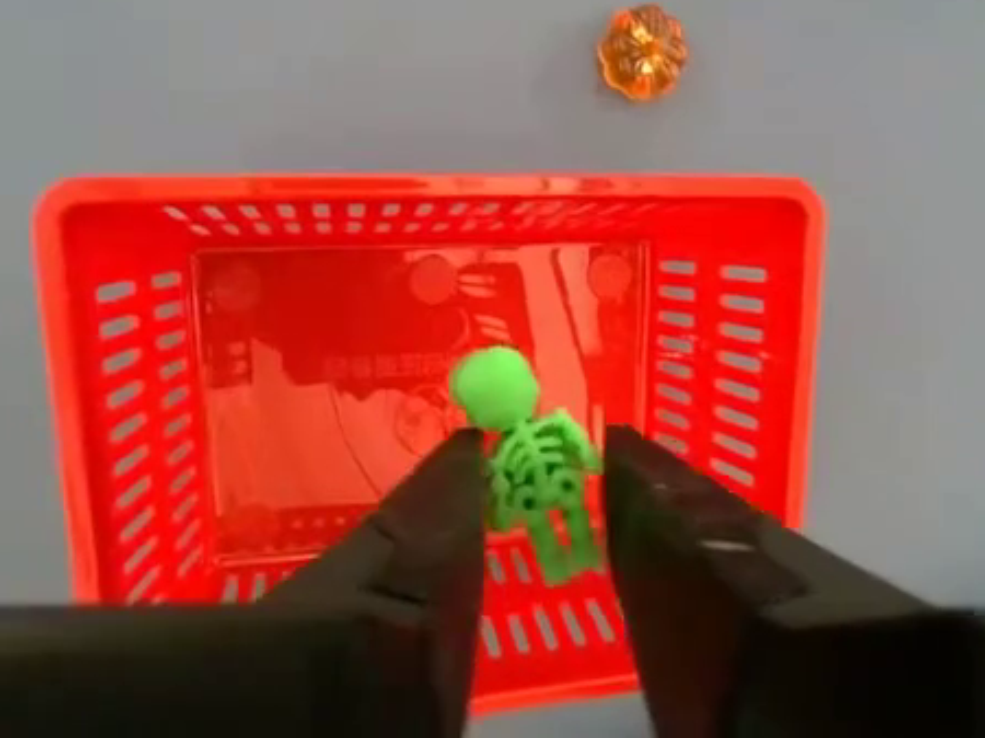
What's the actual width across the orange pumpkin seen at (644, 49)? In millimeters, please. 24 millimeters wide.
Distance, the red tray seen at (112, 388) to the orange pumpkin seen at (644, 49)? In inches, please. 6 inches
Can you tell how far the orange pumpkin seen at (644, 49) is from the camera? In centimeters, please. Close to 19 centimeters.
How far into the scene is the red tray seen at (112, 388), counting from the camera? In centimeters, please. About 14 centimeters from the camera.
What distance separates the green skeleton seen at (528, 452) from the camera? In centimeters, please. I'd estimate 10 centimeters.
